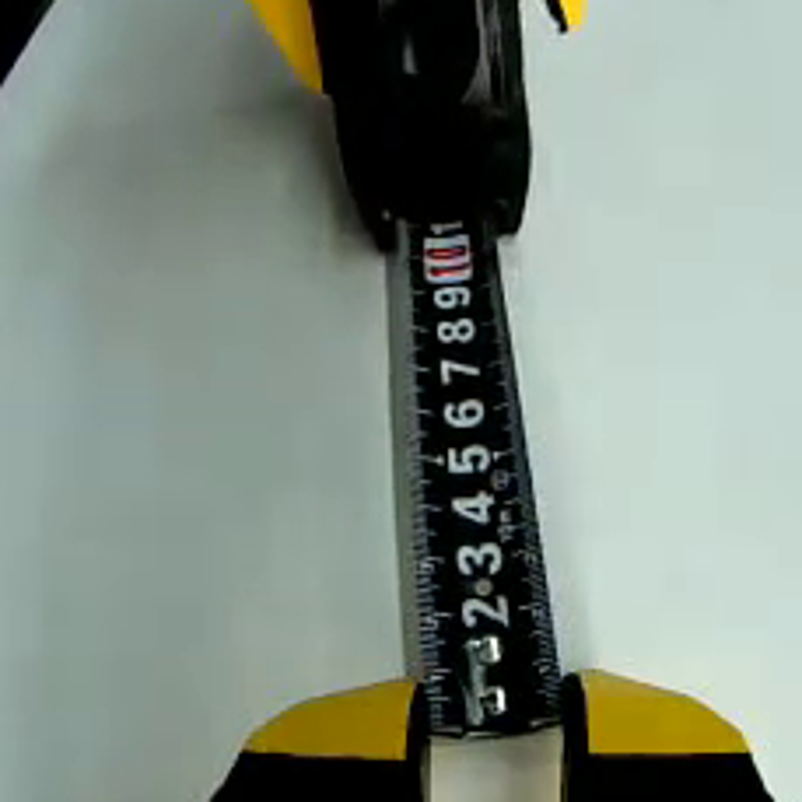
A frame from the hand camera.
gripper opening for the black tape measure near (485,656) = 2 cm
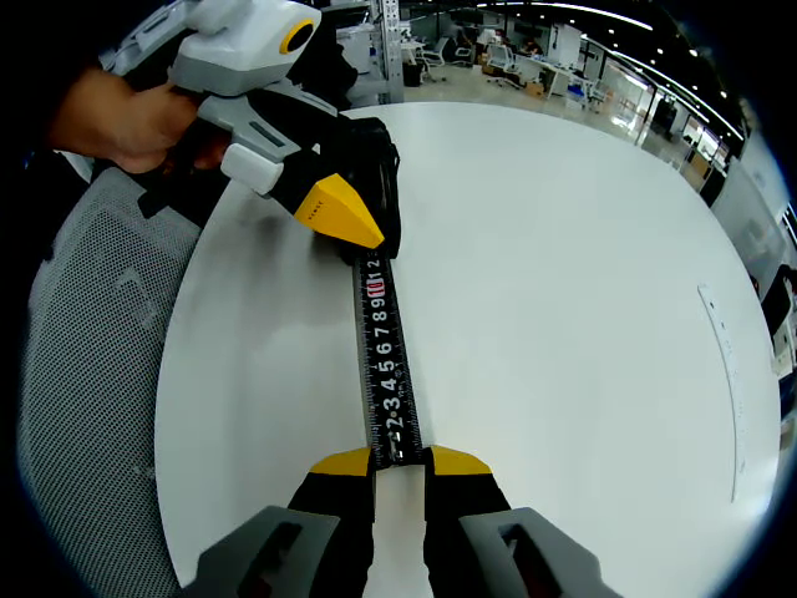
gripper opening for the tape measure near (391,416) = 2 cm
